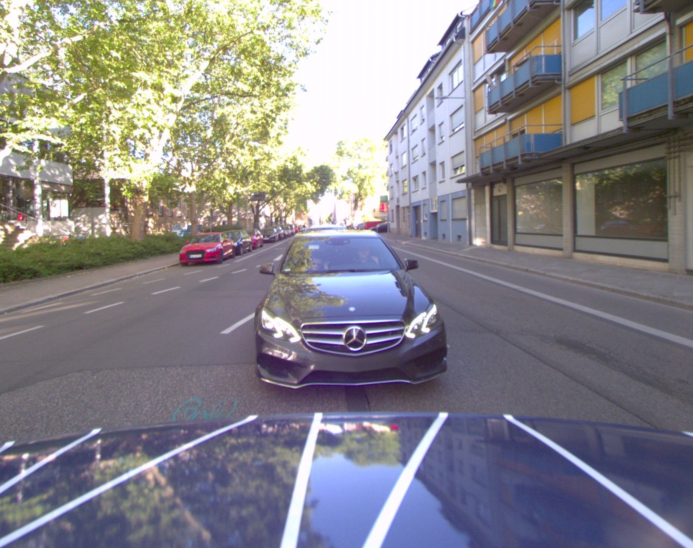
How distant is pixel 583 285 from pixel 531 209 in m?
8.50

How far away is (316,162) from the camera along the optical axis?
53.5 meters

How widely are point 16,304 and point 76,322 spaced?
2.97m

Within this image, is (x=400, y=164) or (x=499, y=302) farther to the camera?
(x=400, y=164)

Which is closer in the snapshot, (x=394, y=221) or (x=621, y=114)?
(x=621, y=114)

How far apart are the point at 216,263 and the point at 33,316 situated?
27.9 feet

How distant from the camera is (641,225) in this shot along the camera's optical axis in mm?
17710

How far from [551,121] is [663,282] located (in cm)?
749

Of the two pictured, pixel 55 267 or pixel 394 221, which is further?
pixel 394 221

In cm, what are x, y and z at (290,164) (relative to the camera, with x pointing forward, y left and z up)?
(4225, 678, 1310)

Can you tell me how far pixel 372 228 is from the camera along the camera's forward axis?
58.1 m

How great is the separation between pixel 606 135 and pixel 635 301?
6.28 metres

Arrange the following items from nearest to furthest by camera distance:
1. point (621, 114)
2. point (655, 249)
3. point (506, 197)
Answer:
point (621, 114), point (655, 249), point (506, 197)

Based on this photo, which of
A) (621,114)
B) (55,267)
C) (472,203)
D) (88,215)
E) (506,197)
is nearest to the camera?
(621,114)

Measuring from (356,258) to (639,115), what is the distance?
8187 mm

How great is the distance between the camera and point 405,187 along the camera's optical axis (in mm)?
38817

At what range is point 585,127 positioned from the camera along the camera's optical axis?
1237cm

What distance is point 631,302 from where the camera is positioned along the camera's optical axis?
26.9ft

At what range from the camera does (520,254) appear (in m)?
16.7

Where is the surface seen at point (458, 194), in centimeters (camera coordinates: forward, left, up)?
(2362, -704, 511)

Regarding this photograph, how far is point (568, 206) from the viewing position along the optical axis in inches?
529

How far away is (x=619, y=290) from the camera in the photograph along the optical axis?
900cm

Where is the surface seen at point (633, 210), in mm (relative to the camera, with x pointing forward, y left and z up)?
(17589, -12955, 2985)
